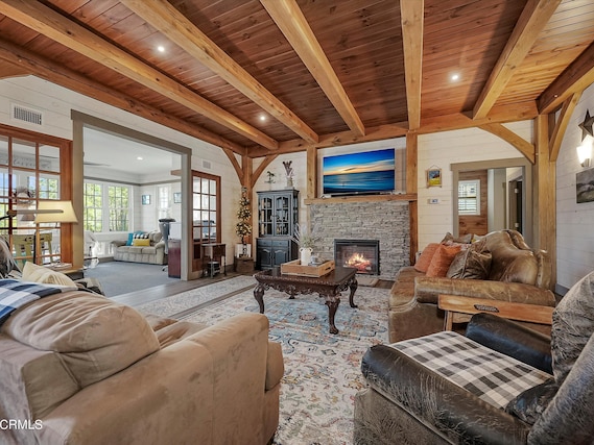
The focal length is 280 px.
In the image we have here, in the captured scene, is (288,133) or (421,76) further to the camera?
(288,133)

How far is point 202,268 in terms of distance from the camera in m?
5.38

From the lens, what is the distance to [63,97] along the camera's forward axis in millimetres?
3210

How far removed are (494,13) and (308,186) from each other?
380 centimetres

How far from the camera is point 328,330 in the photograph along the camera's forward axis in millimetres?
2703

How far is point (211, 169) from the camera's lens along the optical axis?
560cm

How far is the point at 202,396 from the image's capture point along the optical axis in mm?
898

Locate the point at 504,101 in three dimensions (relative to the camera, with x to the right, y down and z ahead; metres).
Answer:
(3.12, -1.83, 4.43)

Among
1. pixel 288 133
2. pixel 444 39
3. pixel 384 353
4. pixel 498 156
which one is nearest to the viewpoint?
pixel 384 353

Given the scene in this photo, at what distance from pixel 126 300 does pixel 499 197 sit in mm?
8022

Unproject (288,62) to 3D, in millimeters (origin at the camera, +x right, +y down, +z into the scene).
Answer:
(-104, -1789, 3127)

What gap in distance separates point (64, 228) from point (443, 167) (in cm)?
572

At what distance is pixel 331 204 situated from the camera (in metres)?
5.66

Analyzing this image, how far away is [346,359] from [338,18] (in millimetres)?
2835

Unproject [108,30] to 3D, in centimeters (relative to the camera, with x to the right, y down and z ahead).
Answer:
(-173, -175, 248)

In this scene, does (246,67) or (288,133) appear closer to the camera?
(246,67)

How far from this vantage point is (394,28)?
2.64 metres

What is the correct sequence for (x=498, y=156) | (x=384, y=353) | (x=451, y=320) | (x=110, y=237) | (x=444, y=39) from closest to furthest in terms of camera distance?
(x=384, y=353)
(x=451, y=320)
(x=444, y=39)
(x=498, y=156)
(x=110, y=237)

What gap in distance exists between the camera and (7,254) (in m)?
1.92

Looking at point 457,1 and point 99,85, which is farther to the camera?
point 99,85

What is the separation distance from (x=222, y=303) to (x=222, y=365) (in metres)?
2.71

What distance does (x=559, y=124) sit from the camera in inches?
161

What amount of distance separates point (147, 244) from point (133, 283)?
3001 millimetres
